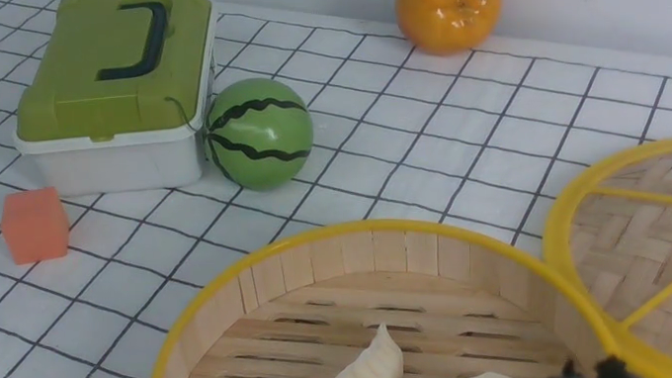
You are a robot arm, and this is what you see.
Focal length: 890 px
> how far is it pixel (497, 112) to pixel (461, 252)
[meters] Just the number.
0.216
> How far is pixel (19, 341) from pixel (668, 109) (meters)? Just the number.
0.474
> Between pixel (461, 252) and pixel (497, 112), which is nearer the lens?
pixel (461, 252)
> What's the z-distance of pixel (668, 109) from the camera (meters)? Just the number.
0.668
